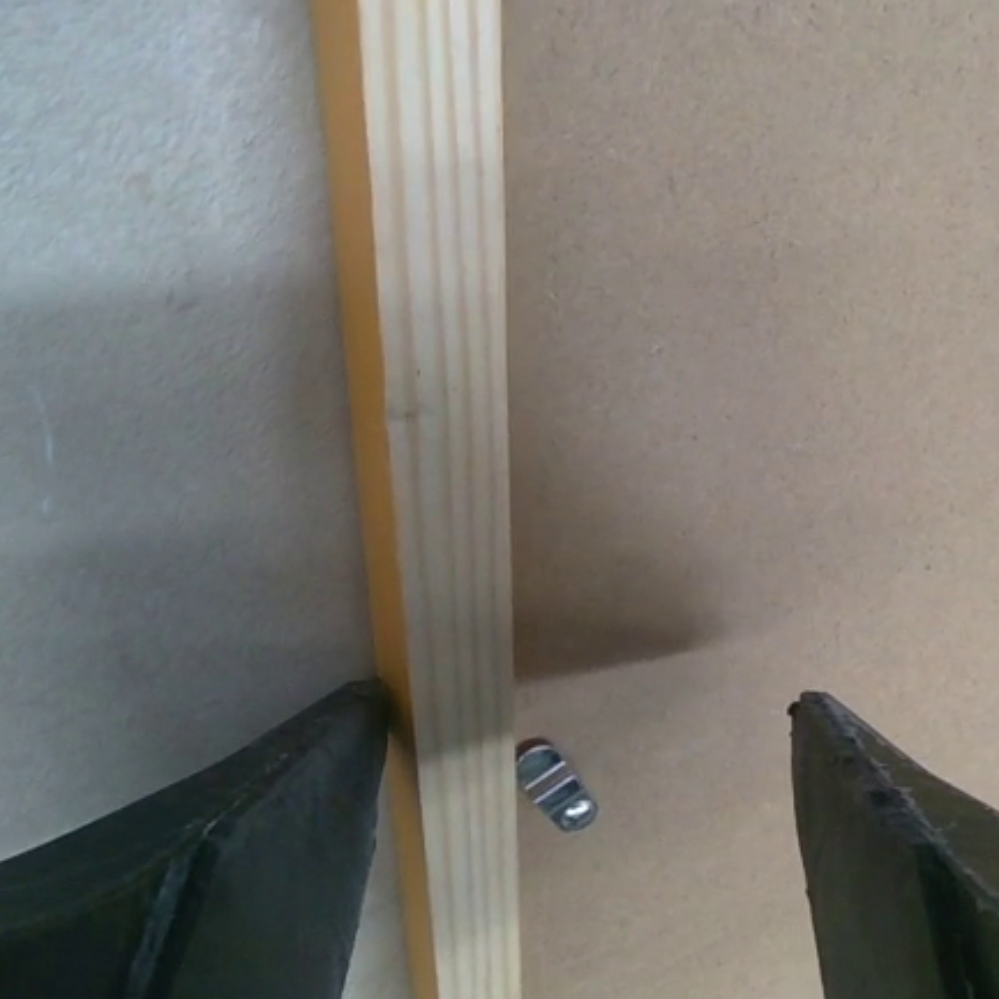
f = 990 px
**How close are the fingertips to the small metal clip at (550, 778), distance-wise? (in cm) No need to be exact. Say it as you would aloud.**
two centimetres

